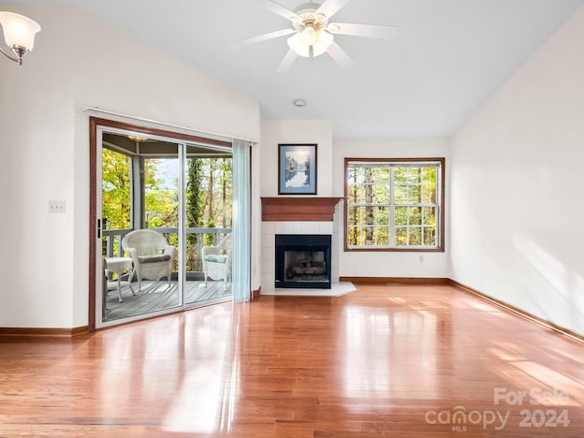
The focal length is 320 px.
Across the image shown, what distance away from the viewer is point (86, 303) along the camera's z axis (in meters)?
3.15

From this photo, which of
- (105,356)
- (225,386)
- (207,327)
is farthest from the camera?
(207,327)

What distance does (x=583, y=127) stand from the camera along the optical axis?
2.98m

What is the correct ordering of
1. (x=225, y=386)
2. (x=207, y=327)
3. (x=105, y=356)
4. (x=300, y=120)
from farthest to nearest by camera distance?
1. (x=300, y=120)
2. (x=207, y=327)
3. (x=105, y=356)
4. (x=225, y=386)

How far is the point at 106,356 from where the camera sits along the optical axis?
265cm

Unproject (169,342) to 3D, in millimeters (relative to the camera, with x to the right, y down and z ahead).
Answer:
(-1121, 1129, 2963)

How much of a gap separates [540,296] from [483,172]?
6.11ft

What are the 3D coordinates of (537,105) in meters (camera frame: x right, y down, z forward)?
(2.70, -1.25, 3.55)

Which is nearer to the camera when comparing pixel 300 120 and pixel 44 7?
pixel 44 7

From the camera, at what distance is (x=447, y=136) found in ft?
18.5

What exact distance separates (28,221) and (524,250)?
207 inches

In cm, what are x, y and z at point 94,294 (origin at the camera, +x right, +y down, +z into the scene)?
(-197, 75, 320)

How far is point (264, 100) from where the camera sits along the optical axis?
15.0 feet

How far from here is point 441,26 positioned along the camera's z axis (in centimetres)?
321

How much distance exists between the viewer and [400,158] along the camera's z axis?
5791 mm

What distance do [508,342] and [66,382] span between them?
3.65 m

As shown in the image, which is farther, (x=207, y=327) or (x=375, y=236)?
(x=375, y=236)

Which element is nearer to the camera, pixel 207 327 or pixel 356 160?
pixel 207 327

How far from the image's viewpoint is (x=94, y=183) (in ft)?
10.5

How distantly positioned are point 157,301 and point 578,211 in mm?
4493

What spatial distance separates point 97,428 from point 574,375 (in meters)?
3.16

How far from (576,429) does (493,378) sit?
55 centimetres

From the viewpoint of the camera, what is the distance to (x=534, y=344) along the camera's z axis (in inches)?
116
